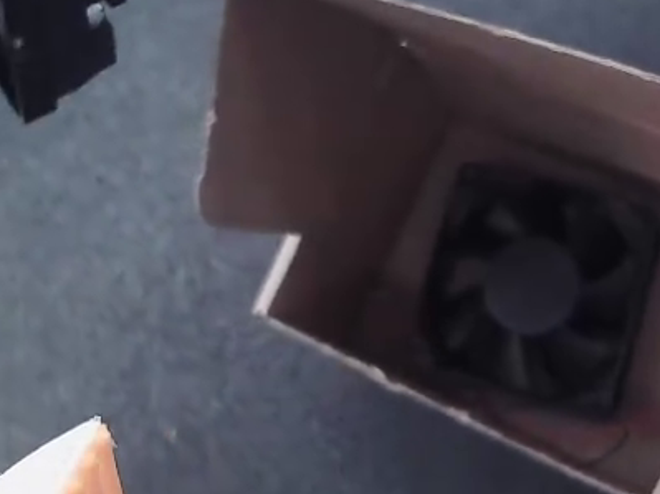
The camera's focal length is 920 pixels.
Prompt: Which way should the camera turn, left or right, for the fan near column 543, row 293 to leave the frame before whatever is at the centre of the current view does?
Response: Left.

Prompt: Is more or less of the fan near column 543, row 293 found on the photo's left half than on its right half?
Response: Less.

